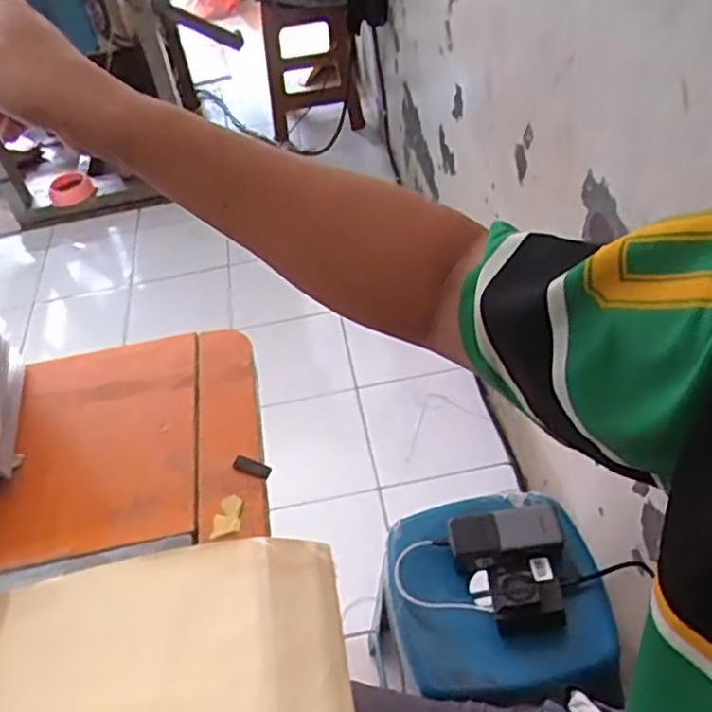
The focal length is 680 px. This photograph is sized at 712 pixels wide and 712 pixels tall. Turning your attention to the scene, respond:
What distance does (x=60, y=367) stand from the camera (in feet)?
2.13

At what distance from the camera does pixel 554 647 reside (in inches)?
29.51

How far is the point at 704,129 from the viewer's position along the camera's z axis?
592 mm

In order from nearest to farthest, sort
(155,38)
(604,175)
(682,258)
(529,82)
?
1. (682,258)
2. (604,175)
3. (529,82)
4. (155,38)

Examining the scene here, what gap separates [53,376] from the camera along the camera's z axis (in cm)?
64.1

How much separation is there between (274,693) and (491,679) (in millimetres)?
413

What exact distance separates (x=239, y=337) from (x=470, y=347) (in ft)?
0.98

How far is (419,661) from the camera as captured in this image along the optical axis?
770 mm

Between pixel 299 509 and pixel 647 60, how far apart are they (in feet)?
3.69

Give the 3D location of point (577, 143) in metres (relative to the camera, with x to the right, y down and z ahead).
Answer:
(0.281, -0.271, 0.869)

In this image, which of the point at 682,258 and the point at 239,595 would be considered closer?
the point at 682,258

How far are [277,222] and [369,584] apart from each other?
1199 millimetres

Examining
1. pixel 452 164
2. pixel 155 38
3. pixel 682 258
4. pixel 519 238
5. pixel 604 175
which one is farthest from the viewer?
pixel 155 38

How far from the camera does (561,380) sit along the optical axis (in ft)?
1.07

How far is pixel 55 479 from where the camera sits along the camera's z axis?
0.56 metres

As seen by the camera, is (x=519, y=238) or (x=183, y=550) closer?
(x=519, y=238)

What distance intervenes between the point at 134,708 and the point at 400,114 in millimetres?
2264

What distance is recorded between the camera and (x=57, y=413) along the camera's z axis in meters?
0.61

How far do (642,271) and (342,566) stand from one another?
1.32 m

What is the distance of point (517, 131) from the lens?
1068 mm

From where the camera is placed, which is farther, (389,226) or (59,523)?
(59,523)

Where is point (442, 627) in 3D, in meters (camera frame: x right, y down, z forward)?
(0.101, 0.316, 0.795)

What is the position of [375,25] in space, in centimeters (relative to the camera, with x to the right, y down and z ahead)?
(6.9, -117.2, 241.8)
